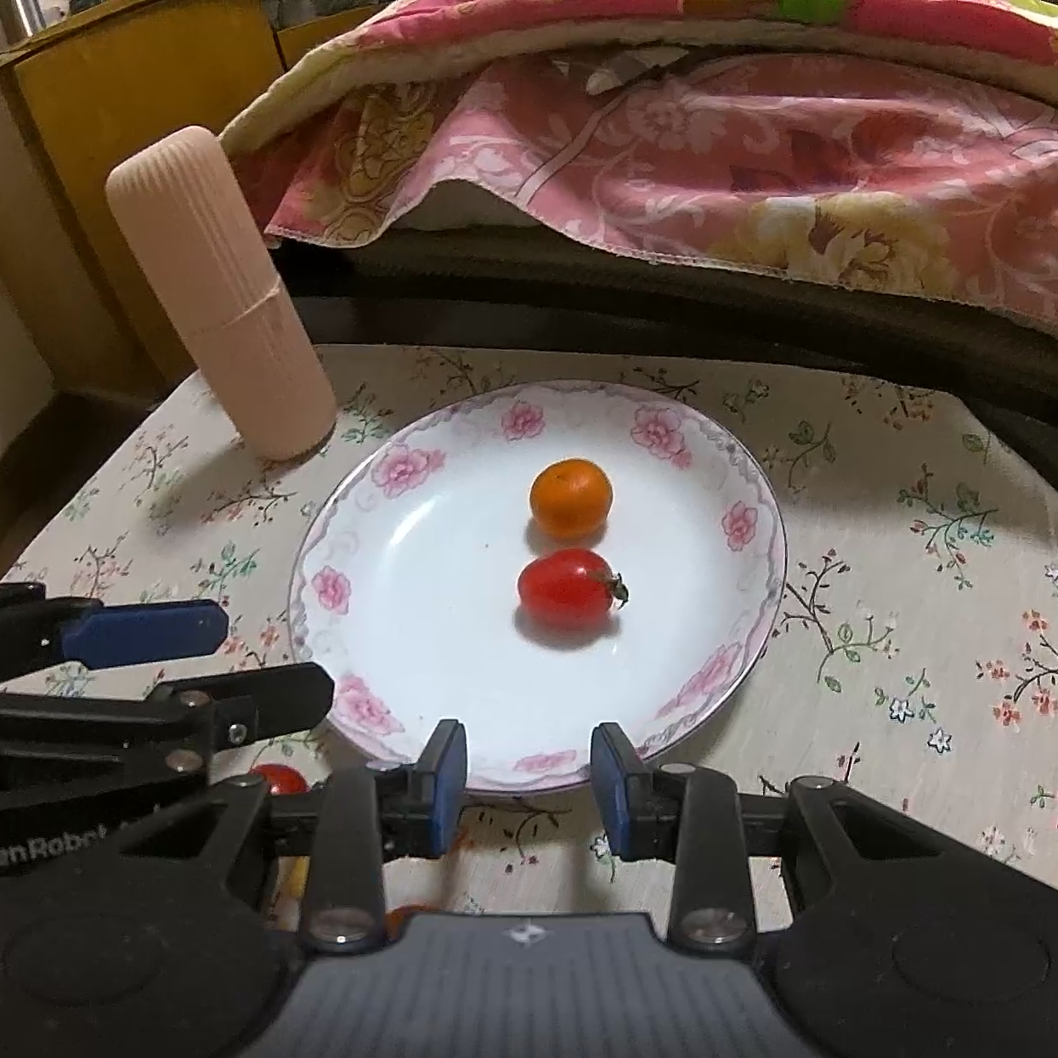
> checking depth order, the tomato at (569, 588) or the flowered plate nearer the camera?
tomato
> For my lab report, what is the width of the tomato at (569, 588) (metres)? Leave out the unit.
0.032
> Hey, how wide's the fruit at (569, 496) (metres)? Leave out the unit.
0.032
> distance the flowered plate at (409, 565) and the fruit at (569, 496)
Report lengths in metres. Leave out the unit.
0.074
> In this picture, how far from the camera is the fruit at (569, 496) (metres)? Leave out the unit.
0.239
